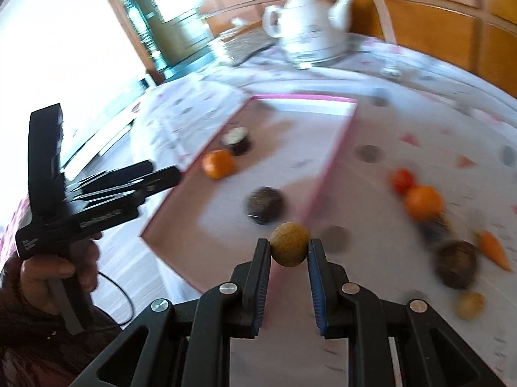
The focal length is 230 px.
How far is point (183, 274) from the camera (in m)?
0.220
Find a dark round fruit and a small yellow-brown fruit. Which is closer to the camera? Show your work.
Dark round fruit: at (455, 262), depth ≈ 14.8 cm
Small yellow-brown fruit: at (290, 239), depth ≈ 11.6 cm
Comparison: 11.6 < 14.8
Closer to the camera: small yellow-brown fruit
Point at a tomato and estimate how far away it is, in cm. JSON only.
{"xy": [402, 179], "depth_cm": 21.1}
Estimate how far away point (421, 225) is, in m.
0.184
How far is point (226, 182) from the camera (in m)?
0.298
